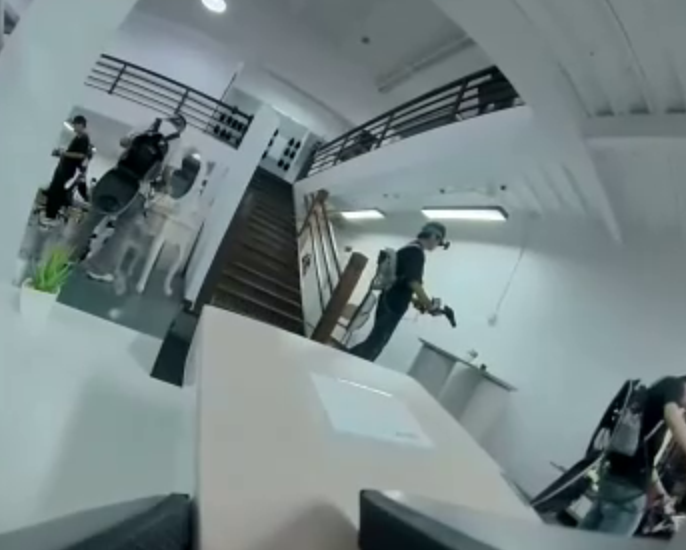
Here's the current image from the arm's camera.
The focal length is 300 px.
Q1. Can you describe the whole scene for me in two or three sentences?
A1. The camera looks over a pale surface into a bright, white-walled room with a dark staircase leading up to a level with black railings. People in dark shirts with gear on their backs stand around the room, and one near the middle wears headgear and holds a dark handheld device. A small green plant in a white pot sits on the left.

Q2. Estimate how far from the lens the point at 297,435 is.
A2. 4.3 in

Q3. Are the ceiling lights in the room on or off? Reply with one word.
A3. On

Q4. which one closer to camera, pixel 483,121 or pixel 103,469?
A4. pixel 103,469

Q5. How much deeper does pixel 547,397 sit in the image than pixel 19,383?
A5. 89.1 in

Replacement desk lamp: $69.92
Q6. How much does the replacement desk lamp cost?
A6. The replacement desk lamp costs $69.92.

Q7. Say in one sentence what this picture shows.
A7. It shows a tilted, wide-angle view of a white indoor space with a dark staircase, upper railings and several people wearing backpack-like gear.

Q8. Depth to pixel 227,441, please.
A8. 3.6 in

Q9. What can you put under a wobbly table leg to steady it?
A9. A folded piece of cardboard

